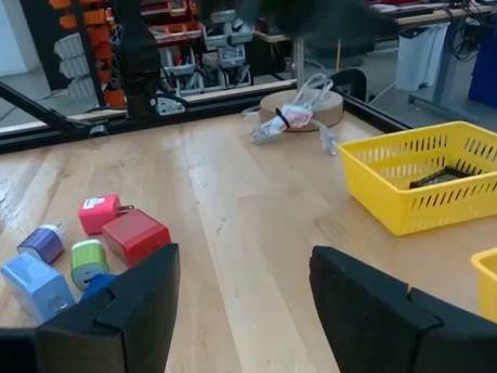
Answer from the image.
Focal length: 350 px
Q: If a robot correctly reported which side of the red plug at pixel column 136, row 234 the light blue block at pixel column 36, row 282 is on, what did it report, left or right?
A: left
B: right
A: A
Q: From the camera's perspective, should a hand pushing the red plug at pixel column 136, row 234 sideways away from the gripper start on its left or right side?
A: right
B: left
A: A
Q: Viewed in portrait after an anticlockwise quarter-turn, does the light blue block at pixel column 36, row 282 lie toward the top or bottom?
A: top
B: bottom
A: B
